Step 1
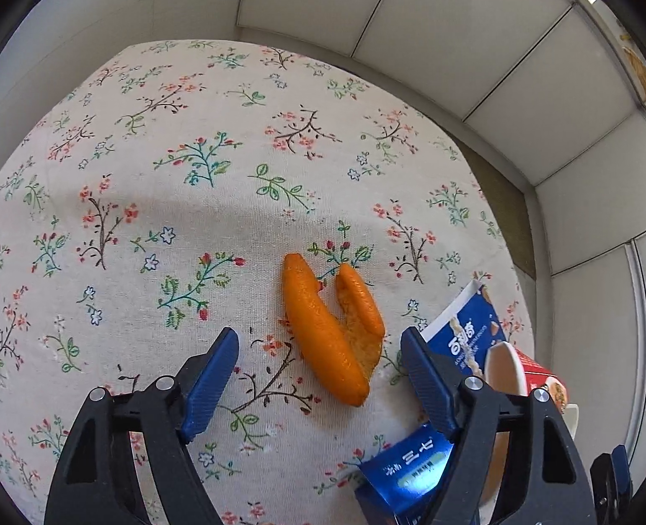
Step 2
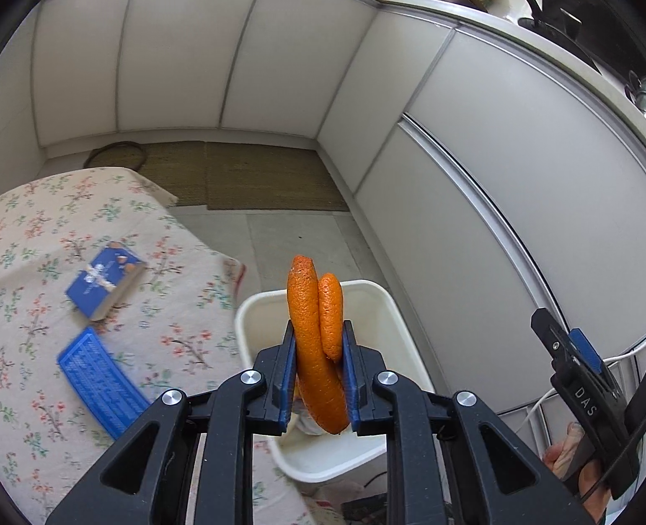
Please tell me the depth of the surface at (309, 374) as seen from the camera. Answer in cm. 9.5 cm
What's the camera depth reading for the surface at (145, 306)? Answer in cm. 23.1 cm
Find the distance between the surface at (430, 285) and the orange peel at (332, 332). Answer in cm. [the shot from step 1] 8.5 cm
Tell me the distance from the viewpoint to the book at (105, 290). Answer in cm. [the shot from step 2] 20.3 cm
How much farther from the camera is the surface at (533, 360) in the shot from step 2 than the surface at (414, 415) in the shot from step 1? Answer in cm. 19.1 cm
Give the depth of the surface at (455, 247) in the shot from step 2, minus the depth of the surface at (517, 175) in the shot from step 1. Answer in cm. -23.4 cm
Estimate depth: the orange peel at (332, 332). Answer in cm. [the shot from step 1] 12.0 cm
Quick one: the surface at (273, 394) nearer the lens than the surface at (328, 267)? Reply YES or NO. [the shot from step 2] YES
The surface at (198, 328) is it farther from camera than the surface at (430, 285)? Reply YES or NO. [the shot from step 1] NO
